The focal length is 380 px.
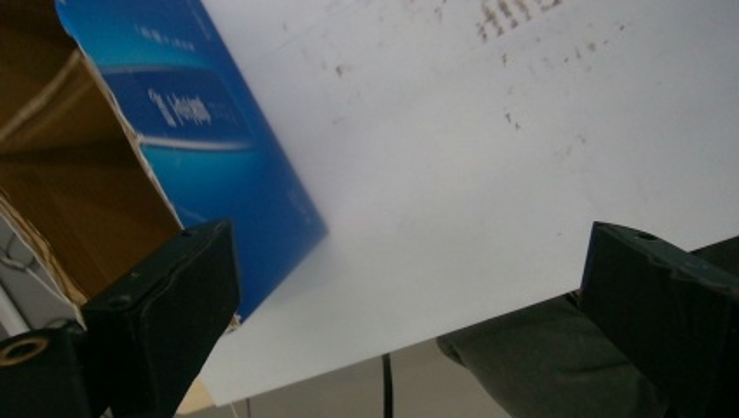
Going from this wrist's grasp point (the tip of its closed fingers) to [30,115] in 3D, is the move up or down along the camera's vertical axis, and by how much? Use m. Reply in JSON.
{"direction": "up", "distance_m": 0.056}

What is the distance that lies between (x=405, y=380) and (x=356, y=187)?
960mm

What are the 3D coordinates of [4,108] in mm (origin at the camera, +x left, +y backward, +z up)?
(225, -231, 62)

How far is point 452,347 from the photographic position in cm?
47.9

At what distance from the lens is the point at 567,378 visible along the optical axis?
435 mm

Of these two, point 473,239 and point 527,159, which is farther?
point 473,239

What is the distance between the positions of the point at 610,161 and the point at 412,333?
231 millimetres

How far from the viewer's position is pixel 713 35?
26.9 cm

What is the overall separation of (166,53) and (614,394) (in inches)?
21.29

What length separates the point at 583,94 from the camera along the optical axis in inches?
11.49

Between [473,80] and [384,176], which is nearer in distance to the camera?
[473,80]

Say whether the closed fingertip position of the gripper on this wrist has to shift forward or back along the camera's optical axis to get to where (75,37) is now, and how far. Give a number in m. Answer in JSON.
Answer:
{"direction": "forward", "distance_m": 0.063}

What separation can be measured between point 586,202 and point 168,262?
0.323 meters

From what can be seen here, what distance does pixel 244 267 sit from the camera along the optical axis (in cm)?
22.2

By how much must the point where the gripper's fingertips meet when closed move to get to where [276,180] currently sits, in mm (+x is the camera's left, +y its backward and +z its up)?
(85, -189, 31)

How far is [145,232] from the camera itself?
0.920 feet

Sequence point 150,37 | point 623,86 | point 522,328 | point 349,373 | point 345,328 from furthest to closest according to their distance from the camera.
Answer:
point 349,373
point 522,328
point 345,328
point 623,86
point 150,37

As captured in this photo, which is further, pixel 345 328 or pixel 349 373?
pixel 349 373

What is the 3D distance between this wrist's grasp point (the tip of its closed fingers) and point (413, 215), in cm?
22.7

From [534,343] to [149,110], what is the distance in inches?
17.84

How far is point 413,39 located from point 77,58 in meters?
0.223

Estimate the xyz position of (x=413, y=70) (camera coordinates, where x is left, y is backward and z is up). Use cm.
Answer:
(-3.6, -30.8, 11.3)

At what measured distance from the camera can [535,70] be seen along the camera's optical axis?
11.54 inches

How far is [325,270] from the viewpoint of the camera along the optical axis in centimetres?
36.7

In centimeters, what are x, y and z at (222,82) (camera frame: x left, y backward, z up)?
(11.4, -29.1, 9.8)

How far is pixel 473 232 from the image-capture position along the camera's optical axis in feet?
1.096

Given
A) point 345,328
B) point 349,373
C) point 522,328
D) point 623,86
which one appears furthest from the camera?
point 349,373
